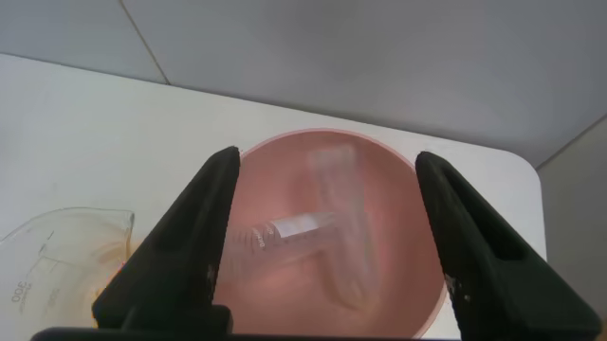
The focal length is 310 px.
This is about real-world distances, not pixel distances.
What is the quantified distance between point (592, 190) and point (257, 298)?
0.946 ft

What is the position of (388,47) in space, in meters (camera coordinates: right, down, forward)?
(0.066, -0.095, 0.231)

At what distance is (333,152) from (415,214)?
0.071 m

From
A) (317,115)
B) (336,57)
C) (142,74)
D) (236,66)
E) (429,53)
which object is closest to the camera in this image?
(429,53)

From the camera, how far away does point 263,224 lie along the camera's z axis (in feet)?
0.749

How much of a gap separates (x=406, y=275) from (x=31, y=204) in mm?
334

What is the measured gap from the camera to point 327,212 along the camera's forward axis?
24.2 centimetres

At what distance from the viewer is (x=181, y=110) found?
0.330 meters

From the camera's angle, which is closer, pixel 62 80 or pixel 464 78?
pixel 464 78

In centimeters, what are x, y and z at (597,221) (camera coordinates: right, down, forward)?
(23.9, 3.8, 24.6)

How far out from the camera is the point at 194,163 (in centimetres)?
29.7

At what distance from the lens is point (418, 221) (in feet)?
0.663

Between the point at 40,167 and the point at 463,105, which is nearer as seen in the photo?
the point at 463,105

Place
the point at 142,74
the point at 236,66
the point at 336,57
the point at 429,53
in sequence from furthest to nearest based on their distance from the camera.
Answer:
the point at 142,74, the point at 236,66, the point at 336,57, the point at 429,53

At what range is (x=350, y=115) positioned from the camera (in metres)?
0.310

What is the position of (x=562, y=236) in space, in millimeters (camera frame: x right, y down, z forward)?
(212, 51, 247)

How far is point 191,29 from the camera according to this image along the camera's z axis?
26.9 cm

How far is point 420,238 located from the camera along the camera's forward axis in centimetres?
19.9

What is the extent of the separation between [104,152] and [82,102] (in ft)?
0.275

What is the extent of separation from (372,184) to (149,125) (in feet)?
0.786

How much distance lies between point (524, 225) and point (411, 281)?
0.132m

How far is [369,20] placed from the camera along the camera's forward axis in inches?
8.51

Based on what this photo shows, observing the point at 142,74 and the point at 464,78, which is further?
the point at 142,74
